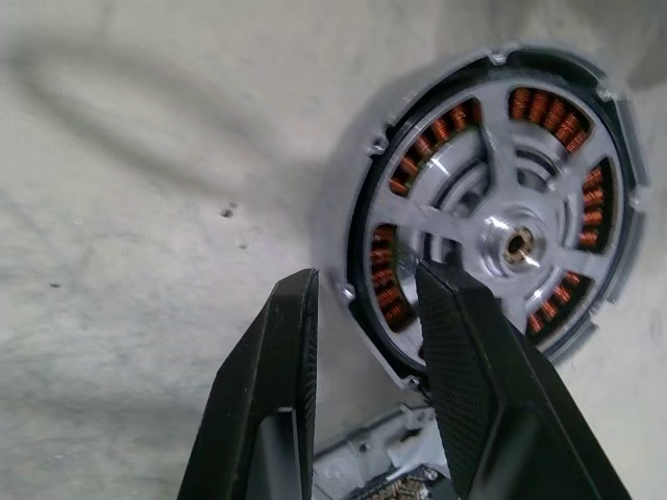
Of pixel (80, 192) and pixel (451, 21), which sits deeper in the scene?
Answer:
pixel (451, 21)
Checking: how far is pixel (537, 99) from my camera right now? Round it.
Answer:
about 4 inches
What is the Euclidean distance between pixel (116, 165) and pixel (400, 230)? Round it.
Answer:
about 3 inches
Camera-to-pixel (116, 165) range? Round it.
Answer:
about 4 inches
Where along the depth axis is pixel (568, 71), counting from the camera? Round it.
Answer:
about 4 inches
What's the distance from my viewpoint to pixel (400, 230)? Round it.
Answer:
about 4 inches
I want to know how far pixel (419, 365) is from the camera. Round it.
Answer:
about 5 inches
